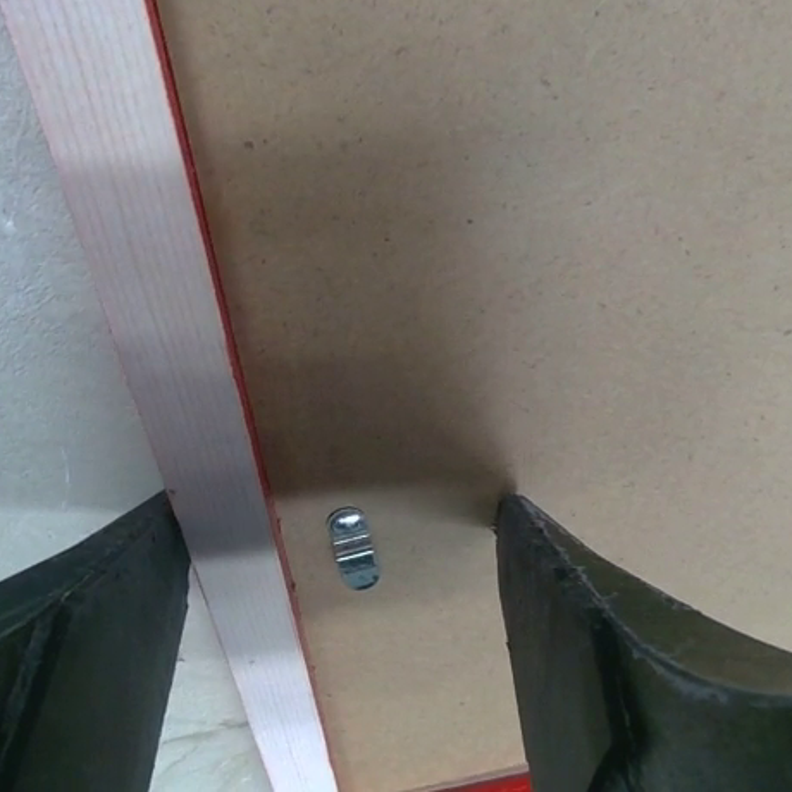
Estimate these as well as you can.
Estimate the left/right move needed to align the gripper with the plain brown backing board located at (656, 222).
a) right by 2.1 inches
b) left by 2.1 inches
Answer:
a)
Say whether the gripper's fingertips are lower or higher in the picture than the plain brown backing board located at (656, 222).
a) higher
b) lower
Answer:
b)
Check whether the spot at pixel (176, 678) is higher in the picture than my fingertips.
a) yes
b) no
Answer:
b)
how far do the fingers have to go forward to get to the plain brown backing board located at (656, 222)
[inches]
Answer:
0.8 inches
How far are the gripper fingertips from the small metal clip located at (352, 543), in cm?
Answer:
1.6 centimetres
